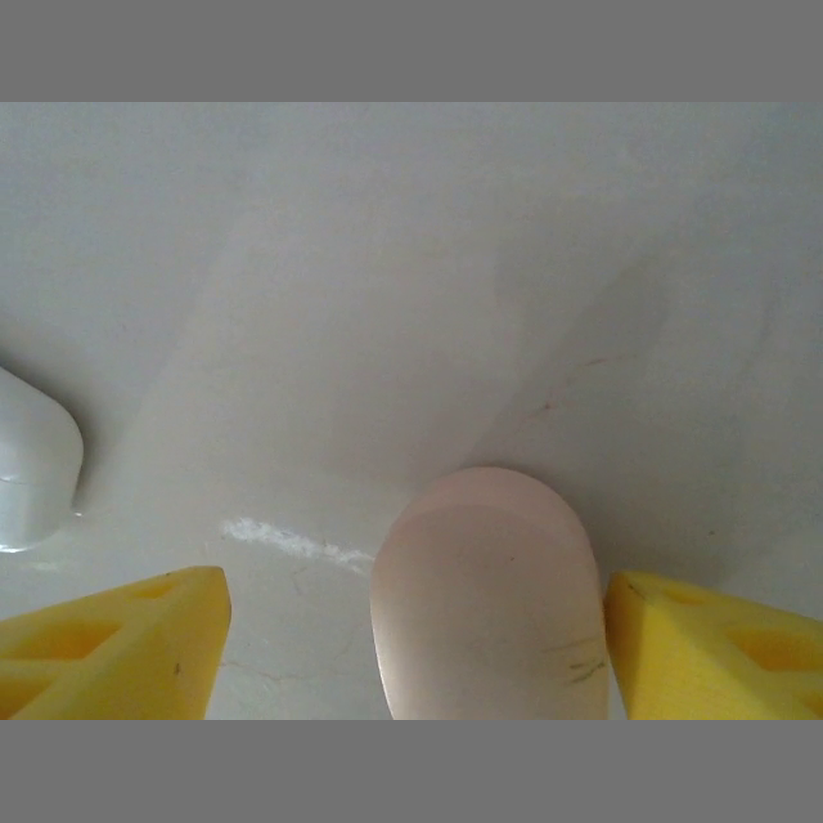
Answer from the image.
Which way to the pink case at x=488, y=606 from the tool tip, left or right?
Horizontally, the pink case at x=488, y=606 is offset from the gripper to the right.

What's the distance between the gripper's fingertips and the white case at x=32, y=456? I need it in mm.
Straight-line range from the fingertips to the white case at x=32, y=456: 96 mm.

